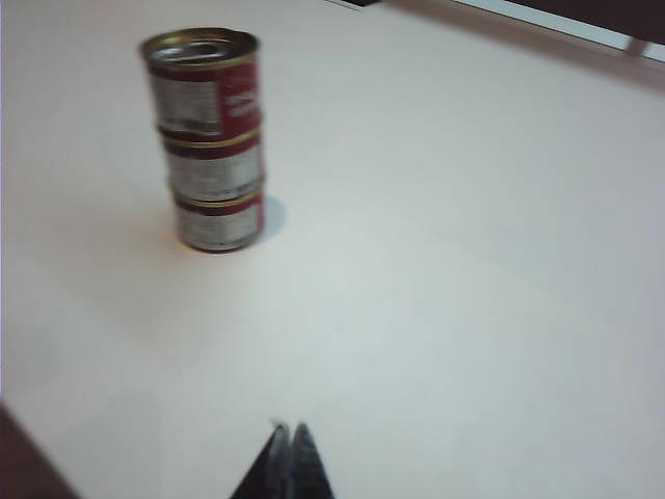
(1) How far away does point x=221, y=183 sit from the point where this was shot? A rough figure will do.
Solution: about 0.24 m
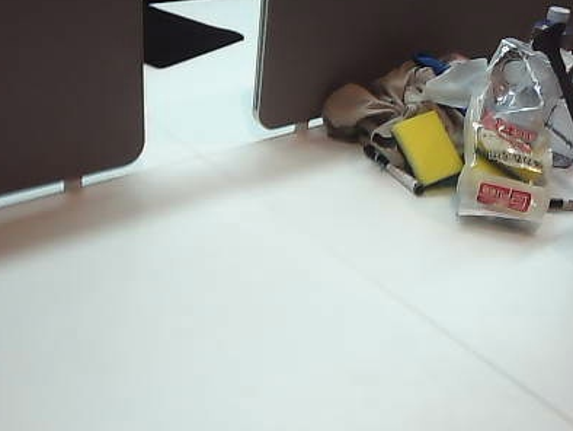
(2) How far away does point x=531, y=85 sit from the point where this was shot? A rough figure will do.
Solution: about 0.95 m
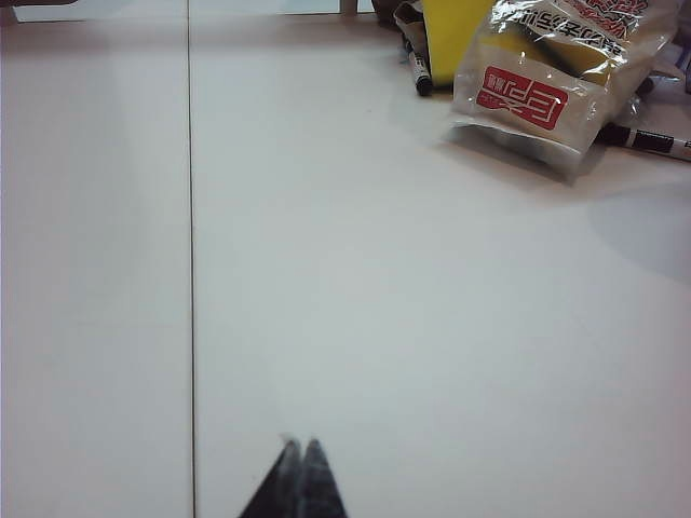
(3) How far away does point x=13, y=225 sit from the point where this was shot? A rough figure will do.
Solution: about 0.30 m
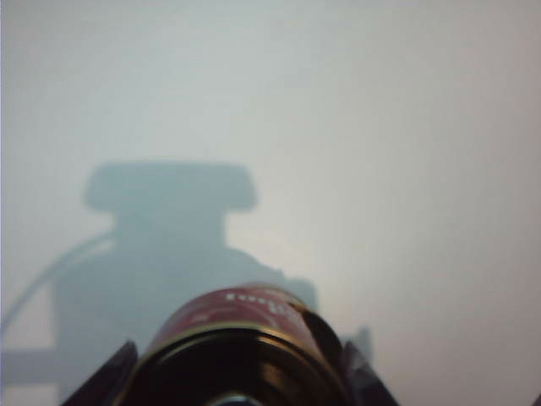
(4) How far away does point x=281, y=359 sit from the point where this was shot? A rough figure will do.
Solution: about 0.08 m
